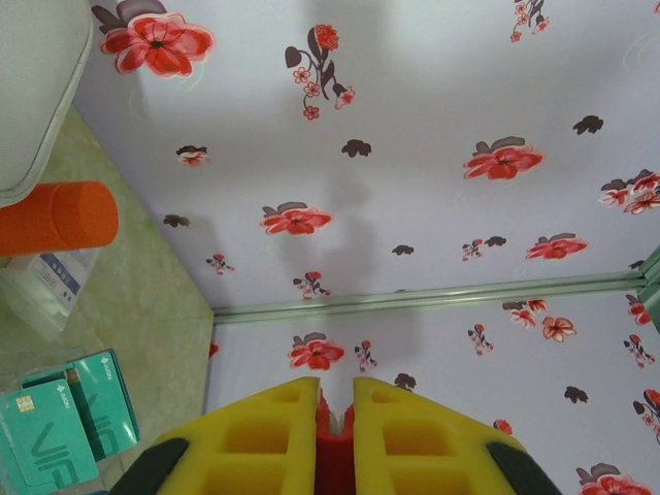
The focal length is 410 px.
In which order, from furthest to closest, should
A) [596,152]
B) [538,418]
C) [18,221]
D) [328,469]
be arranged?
[538,418] → [596,152] → [18,221] → [328,469]

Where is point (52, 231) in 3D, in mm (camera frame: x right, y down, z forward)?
(-199, -11, 288)

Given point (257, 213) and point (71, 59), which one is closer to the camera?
point (71, 59)

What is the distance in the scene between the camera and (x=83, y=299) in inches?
17.51

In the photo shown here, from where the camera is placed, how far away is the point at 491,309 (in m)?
0.89

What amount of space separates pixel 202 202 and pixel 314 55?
0.964ft

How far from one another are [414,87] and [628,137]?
1.138 feet

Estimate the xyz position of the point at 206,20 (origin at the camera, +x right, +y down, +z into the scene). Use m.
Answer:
(-0.130, -0.239, 0.423)

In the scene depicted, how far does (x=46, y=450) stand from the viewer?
10.96 inches

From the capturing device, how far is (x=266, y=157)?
57.7 cm

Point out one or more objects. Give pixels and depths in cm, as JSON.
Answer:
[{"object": "credit cards", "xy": [62, 428], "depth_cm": 27.8}, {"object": "orange cylinder", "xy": [56, 217], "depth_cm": 28.5}, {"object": "small printed box", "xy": [52, 283], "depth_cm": 36.6}]

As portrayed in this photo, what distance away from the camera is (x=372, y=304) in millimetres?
902

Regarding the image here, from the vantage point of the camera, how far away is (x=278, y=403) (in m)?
0.08

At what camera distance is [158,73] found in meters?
0.46

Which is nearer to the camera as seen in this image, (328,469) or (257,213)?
(328,469)

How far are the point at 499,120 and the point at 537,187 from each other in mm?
173

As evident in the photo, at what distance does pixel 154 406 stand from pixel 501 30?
0.66m

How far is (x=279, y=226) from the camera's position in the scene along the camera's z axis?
70.0 cm
